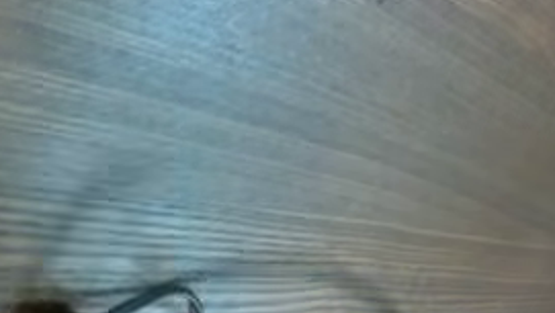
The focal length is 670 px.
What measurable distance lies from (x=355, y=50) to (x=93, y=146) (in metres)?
0.12

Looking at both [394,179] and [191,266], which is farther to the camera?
[394,179]

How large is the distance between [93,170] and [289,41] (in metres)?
0.09

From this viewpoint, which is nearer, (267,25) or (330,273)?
(267,25)

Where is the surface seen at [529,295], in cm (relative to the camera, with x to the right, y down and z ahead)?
(21.0, 11.7, 61.3)

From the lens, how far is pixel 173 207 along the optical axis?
0.27 metres

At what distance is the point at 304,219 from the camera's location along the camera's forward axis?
0.33 metres

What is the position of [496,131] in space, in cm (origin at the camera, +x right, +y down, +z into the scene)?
(12.3, -1.5, 40.5)

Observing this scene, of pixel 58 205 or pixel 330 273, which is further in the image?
pixel 330 273

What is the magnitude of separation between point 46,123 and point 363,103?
15.3 cm

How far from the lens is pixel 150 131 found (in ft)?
0.78

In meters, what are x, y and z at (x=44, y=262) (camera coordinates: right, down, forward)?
(-0.087, 0.040, 0.239)

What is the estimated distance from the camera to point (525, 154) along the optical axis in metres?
0.45

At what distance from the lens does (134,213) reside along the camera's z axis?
0.26m

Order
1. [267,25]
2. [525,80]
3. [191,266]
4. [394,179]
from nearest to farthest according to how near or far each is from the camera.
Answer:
[267,25]
[191,266]
[394,179]
[525,80]

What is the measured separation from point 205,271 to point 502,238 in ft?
0.90

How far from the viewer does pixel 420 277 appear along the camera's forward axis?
453 mm

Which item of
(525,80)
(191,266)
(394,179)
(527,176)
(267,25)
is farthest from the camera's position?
(527,176)

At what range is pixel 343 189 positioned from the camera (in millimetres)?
338

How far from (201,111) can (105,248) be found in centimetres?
6.6

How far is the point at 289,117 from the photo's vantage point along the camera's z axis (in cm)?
28.2

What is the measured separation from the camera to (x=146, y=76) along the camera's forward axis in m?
0.22

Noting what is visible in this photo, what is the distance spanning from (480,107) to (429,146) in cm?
3.7
